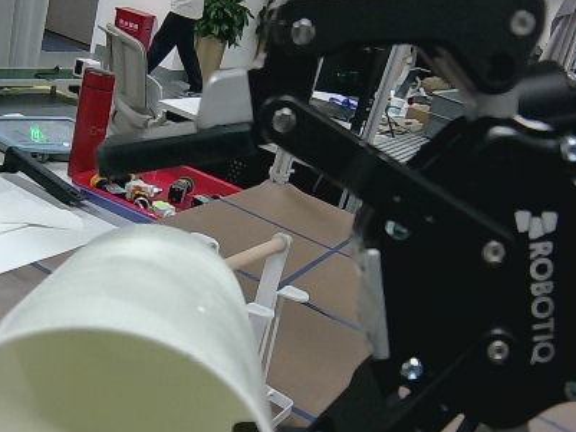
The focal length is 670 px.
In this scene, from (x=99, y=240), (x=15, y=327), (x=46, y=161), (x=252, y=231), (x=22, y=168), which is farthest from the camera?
(x=46, y=161)

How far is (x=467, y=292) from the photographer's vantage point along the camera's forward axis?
16.8 cm

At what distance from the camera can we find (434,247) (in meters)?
0.16

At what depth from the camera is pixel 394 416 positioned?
0.17 m

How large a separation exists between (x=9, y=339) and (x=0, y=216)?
1.03 meters

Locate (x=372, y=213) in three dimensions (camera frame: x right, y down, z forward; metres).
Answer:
(0.020, -0.001, 0.162)

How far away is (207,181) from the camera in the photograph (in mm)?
1446

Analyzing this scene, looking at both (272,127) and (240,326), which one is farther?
(240,326)

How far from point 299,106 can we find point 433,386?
7.9 cm

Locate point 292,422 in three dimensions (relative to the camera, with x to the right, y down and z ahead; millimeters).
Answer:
(4, 211, 680)

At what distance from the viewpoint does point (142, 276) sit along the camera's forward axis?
0.17 metres

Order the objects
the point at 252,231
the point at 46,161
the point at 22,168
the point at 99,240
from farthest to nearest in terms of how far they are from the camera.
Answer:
1. the point at 46,161
2. the point at 22,168
3. the point at 252,231
4. the point at 99,240

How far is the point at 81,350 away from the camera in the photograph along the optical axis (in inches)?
7.01

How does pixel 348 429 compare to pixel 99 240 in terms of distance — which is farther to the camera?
pixel 99 240

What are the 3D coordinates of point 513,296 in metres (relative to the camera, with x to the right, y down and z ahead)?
(0.055, 0.020, 0.168)

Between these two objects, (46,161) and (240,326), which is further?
(46,161)

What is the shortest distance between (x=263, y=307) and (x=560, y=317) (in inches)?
15.41

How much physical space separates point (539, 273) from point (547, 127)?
3.5 cm

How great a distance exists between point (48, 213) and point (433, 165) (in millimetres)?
1076

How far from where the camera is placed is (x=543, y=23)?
154mm

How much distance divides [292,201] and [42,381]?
1.17m

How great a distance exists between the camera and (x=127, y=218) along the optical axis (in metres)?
1.20

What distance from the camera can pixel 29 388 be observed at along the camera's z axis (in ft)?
0.55
